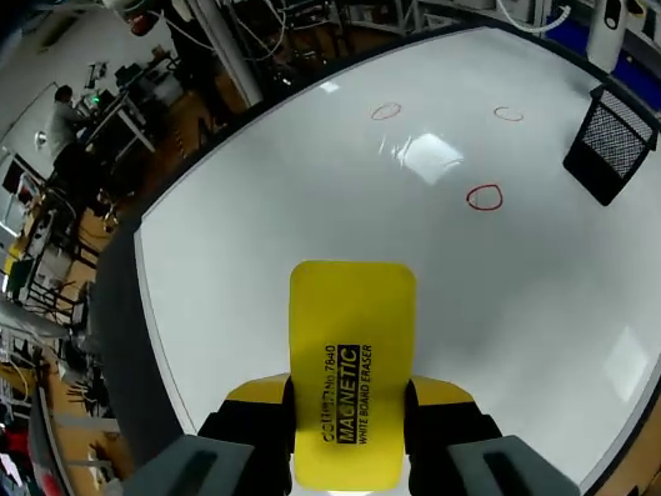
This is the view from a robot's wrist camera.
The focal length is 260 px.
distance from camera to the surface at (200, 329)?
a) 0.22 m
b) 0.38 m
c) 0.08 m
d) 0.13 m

a

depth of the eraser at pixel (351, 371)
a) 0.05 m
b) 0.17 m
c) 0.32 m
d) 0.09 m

d

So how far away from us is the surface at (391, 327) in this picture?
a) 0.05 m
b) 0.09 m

b

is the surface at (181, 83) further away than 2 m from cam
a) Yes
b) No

a

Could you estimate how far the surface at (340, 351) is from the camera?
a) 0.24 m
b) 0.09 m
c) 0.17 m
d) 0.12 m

b

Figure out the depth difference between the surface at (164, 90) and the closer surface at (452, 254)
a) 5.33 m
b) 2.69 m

b

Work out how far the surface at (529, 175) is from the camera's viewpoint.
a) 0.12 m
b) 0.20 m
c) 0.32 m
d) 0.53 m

b

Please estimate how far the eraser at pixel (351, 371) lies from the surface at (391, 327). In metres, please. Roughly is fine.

0.02 m

